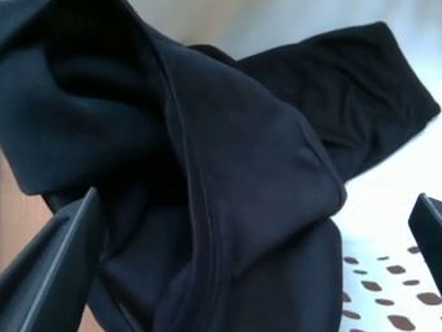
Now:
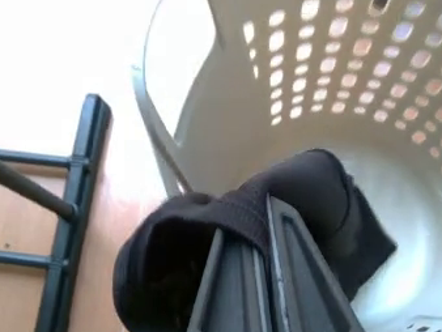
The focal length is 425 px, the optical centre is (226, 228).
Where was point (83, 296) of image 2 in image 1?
[4, 198]
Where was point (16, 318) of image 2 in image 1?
out of view
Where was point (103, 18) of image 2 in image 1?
out of view
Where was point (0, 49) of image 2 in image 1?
out of view
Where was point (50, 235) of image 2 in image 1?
out of view
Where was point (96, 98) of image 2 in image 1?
out of view
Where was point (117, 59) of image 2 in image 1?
out of view
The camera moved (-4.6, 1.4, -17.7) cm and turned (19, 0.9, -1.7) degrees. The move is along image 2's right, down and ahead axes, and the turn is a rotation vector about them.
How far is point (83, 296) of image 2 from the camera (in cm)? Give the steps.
Same point in image 1: (4, 198)
Lens distortion: small
Without the rotation = (4, 198) rotated by (-19, -0.9, 1.7) degrees = (-13, 335)
Shift in x = -13 − 83 = -96 px
Pixels from centre = -13 − 226 = -239 px
Depth = (focal length × move right − pixels from centre × move ahead) / shift = (425 × (-4.6) − (-239) × (-17.7)) / (-96) = (-1955 − 4230.3) / (-96) = -6185.3 / (-96) = 64.4 cm
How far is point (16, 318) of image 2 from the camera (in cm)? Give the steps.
Same point in image 1: out of view, so can't triangulate
Depth ≈ 63.9 cm
